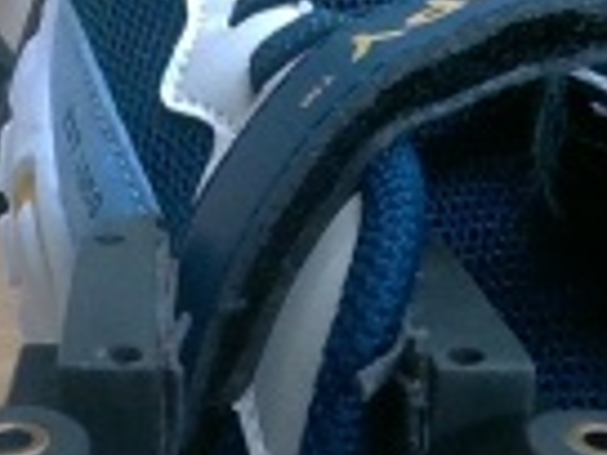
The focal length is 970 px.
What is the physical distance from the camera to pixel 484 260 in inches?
4.97

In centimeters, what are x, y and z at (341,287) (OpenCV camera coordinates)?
(0.3, 0.6, 9.0)

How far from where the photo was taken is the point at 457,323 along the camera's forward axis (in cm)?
8.8

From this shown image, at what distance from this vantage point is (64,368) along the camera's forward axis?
8.1cm

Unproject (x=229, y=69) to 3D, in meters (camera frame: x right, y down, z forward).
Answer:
(-0.009, -0.019, 0.122)

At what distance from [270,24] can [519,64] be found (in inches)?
1.58

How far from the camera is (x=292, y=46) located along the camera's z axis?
0.117m

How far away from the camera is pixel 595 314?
129mm

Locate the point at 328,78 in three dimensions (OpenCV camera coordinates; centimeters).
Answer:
(0.2, -1.4, 9.6)

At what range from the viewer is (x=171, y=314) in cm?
9.7

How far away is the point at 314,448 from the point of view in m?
0.086

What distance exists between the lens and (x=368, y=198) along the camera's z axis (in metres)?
0.092

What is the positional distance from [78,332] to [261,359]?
0.018 metres

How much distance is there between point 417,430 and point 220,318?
21mm

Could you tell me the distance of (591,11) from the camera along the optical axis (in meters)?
0.096

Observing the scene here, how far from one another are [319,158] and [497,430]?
0.028 m
